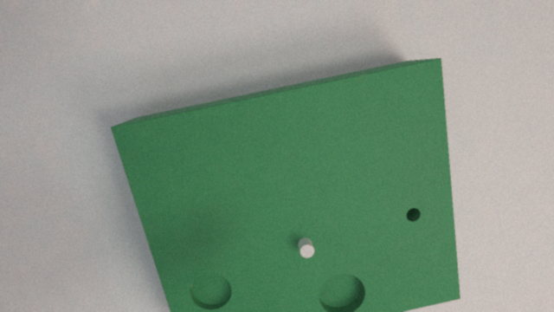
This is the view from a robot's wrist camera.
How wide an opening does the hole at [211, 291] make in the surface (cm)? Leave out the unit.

2.5

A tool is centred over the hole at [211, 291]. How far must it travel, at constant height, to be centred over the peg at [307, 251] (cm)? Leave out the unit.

6.3

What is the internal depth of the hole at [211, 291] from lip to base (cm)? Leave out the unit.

0.5

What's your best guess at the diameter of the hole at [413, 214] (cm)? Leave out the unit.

0.9

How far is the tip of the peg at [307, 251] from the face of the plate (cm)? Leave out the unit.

0.8

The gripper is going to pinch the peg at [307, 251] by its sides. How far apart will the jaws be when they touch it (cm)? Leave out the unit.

0.8

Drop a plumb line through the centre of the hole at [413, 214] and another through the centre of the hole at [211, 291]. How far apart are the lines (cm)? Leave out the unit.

12.8

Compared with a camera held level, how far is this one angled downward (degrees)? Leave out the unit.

76

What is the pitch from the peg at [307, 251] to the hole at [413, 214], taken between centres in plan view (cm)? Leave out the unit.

6.6

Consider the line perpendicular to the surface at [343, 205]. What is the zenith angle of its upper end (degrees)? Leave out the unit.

0

